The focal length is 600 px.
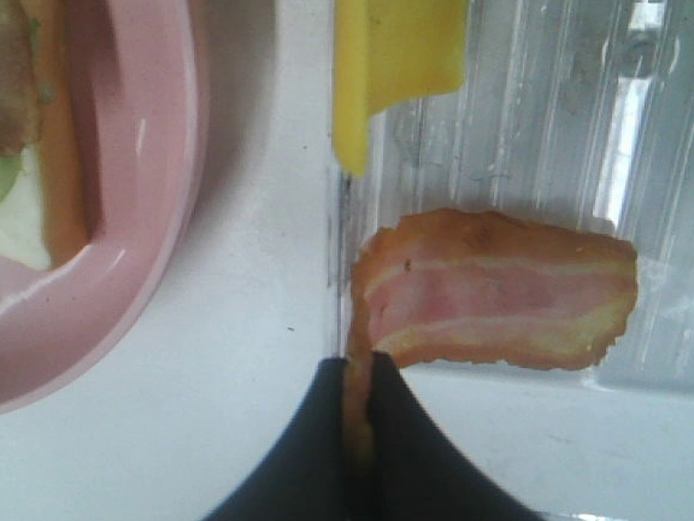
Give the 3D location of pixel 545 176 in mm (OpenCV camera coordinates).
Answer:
(51, -22, 156)

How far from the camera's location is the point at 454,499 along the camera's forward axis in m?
0.071

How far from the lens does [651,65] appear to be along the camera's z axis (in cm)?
14.4

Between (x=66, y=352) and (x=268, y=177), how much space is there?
75 millimetres

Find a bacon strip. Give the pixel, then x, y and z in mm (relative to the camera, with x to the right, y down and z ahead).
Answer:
(494, 291), at (39, 8, 161)

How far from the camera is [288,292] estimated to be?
18.6cm

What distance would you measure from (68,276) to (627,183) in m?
0.158

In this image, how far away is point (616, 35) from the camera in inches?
5.61

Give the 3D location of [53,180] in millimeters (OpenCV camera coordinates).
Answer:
(-73, -20, 149)

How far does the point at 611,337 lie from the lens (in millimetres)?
163

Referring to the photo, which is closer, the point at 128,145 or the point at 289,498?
the point at 289,498

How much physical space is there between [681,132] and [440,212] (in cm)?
6.2

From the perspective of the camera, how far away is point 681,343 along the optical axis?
0.554 ft

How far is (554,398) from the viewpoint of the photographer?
0.604 feet

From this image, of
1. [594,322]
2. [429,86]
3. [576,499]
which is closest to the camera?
[429,86]

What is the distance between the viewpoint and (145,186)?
0.545ft

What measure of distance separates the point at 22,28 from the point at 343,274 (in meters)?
0.100

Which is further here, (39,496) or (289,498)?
(39,496)
